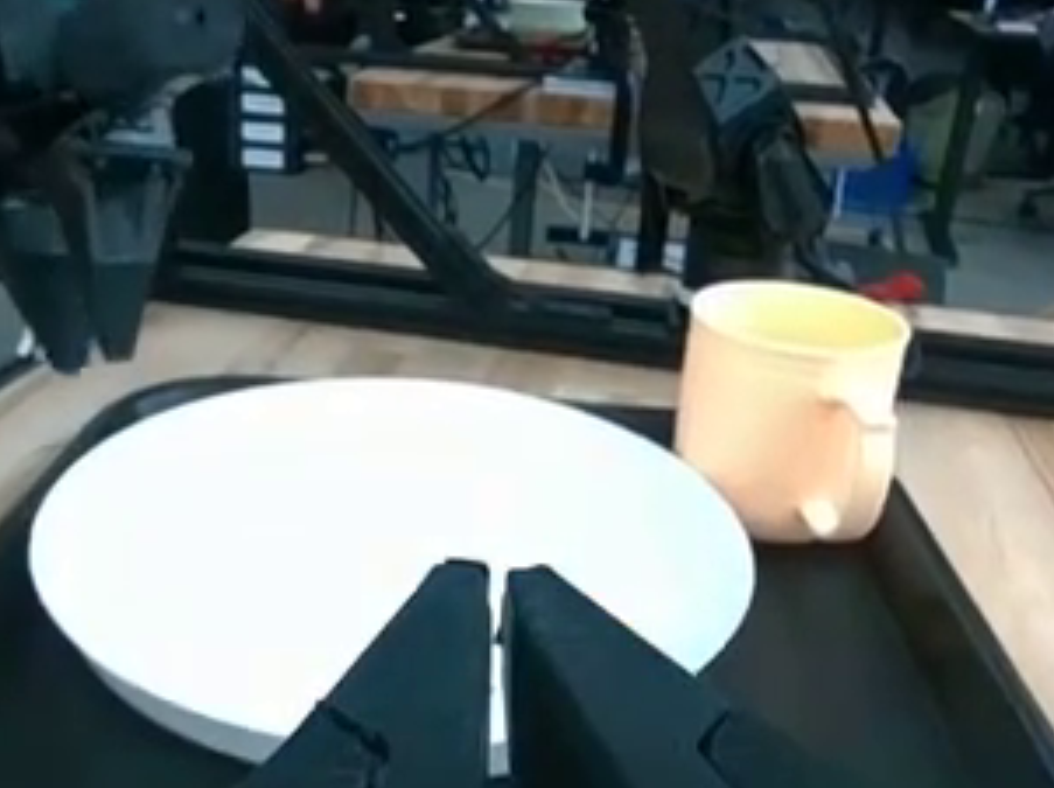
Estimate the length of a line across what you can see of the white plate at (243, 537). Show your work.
Physical span ≈ 24.7 cm
Opposite edges: (51, 615), (706, 481)
Span in the image = √((706 − 51)² + (615 − 481)²) = 669 px
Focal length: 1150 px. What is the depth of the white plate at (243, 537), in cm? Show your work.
Distance = focal length × physical span ÷ span in the image = 1150 × 24.7 ÷ 669 = 42.5 cm
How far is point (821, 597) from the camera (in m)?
0.438
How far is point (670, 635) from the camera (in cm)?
37.7
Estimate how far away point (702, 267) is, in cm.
65.1
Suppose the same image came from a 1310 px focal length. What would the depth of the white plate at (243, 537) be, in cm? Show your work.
Distance = focal length × physical span ÷ span in the image = 1310 × 24.7 ÷ 669 = 48.4 cm
